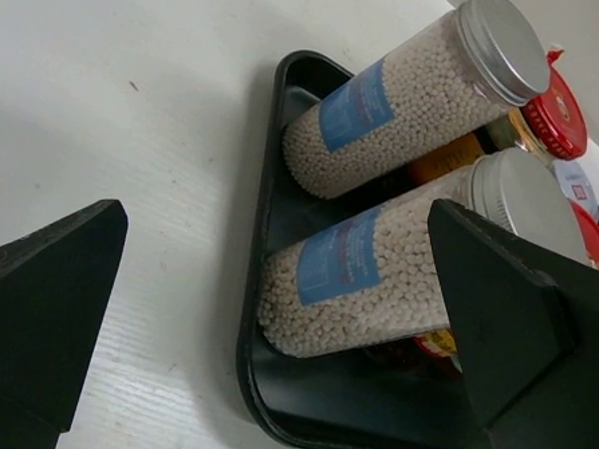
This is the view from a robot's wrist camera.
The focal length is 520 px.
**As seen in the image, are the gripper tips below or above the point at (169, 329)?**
Above.

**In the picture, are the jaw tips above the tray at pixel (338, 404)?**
Yes.

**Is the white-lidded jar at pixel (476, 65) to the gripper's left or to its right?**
Right.

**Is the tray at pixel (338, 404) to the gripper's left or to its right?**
Right.

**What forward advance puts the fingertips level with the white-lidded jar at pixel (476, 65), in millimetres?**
99mm.

